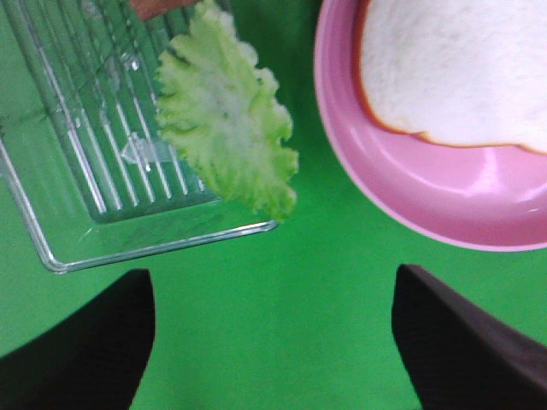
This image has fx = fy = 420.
The 3D distance between the spot at [402, 372] and the spot at [130, 219] comes to 21.8cm.
Checking the spot at [479, 114] against the spot at [402, 372], the farther from the camera turns out to be the spot at [402, 372].
From where the picture was taken, the spot at [270, 259] is about 27.9cm away.
From the lens, the spot at [292, 237] is about 27.3cm away.
